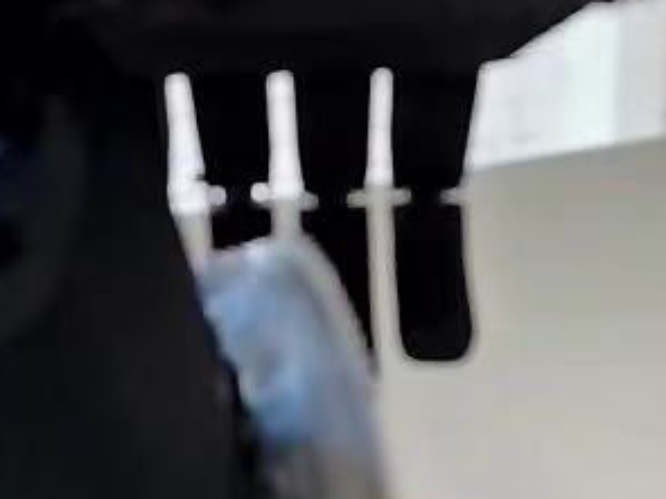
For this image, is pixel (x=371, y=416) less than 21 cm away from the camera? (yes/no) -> yes
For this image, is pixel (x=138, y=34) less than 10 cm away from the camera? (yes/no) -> yes
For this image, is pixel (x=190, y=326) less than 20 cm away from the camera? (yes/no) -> yes
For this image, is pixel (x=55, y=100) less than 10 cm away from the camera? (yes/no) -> yes
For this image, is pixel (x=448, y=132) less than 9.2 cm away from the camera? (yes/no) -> no
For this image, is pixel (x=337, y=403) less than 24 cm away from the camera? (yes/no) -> yes
